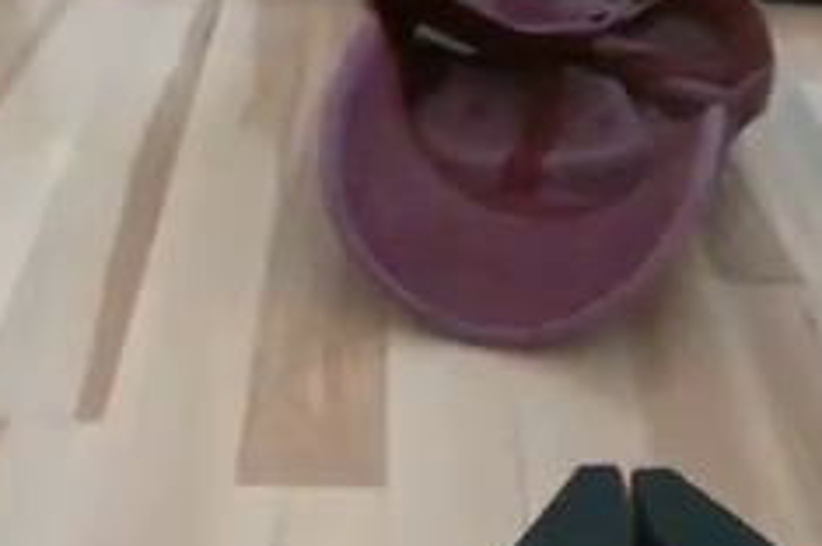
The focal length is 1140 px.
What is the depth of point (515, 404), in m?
0.39
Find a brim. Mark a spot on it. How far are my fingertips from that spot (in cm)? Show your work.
Where the fingertips would meet: at (627, 503), depth ≈ 10.9 cm
Brim: at (508, 274), depth ≈ 42.6 cm
Ahead = object depth − fingertip depth = 42.6 − 10.9 = 31.7 cm
Right of the fingertips ≈ -1.4 cm
Down from the fingertips ≈ -3.2 cm
Straight-line distance = √(ahead² + right² + down²) = √(31.7² + (-1.4)² + (-3.2)²) = 31.9 cm
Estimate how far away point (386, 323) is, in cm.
41.4
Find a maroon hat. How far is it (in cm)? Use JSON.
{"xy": [540, 106], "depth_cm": 51.4}
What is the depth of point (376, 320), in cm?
41.5
